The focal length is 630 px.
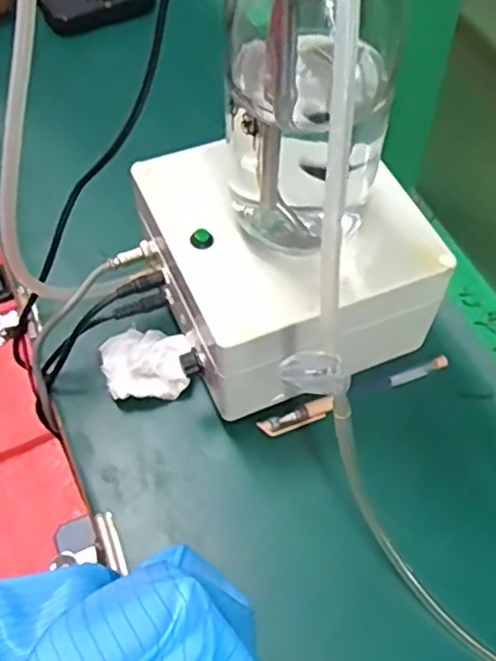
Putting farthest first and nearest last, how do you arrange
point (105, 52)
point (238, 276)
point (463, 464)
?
1. point (105, 52)
2. point (463, 464)
3. point (238, 276)

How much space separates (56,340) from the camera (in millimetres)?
447

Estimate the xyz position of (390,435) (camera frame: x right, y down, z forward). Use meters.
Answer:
(0.100, 0.074, 0.435)

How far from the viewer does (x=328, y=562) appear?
1.282 feet

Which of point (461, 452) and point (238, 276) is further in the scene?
point (461, 452)

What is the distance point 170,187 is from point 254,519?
221 millimetres

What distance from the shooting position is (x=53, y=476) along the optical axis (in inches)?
26.60

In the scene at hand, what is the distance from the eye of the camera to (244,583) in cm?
38.7

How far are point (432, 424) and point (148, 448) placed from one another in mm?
200

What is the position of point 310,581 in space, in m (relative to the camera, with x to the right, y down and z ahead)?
(0.039, 0.160, 0.387)

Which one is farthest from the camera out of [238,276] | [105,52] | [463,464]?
[105,52]

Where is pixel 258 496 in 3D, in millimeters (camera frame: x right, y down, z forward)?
(7, 110, 412)

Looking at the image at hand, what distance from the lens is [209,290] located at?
0.379 meters

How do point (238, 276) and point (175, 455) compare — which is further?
point (175, 455)

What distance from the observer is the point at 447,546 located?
390 millimetres

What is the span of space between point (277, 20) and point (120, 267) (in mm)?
202

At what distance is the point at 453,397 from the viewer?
45.2 cm

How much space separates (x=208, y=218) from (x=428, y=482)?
0.740ft

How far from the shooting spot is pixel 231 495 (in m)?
0.411

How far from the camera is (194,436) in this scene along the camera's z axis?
1.432 ft

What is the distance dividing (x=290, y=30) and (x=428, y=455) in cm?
27.5

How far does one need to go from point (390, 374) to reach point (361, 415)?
0.041 meters
